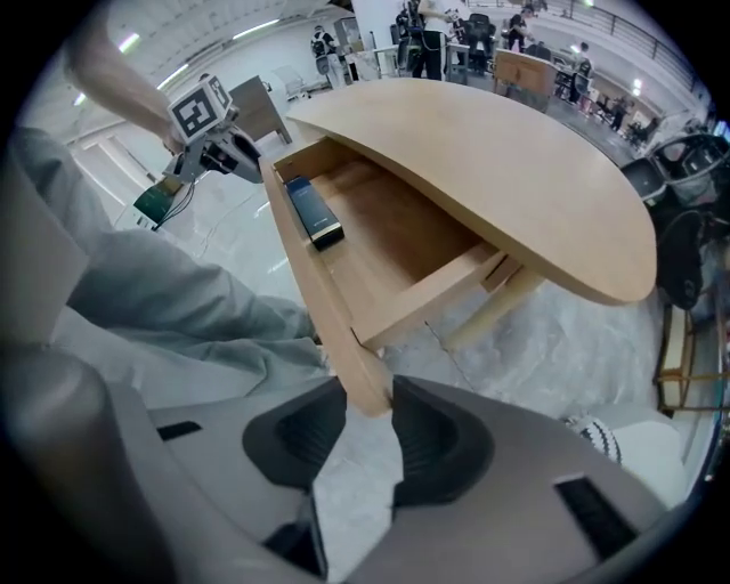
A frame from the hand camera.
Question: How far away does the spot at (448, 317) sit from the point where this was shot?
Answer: 49.9 centimeters

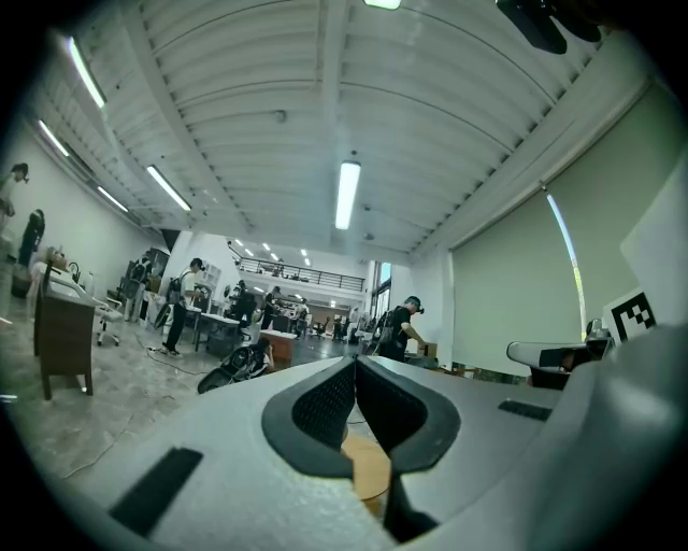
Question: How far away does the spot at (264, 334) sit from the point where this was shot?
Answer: 254.7 centimeters

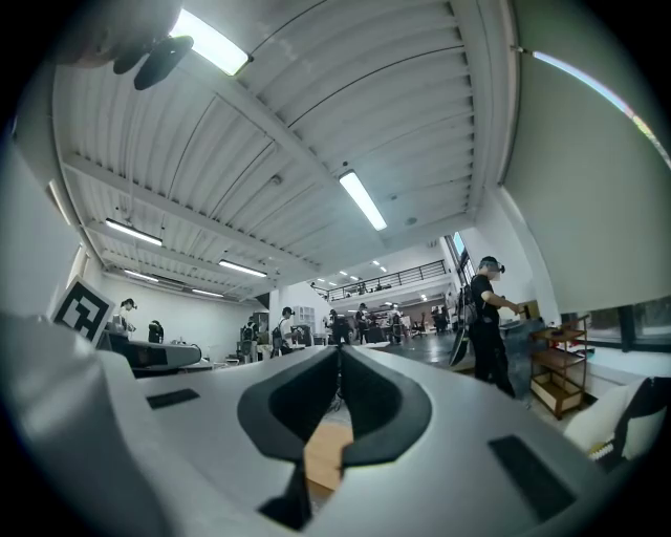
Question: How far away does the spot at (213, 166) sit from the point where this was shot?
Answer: 134.5 centimeters

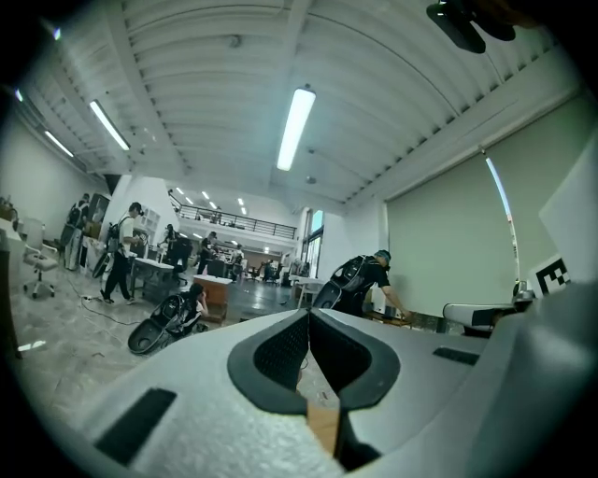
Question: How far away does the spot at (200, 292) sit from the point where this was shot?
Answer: 158.2 centimeters

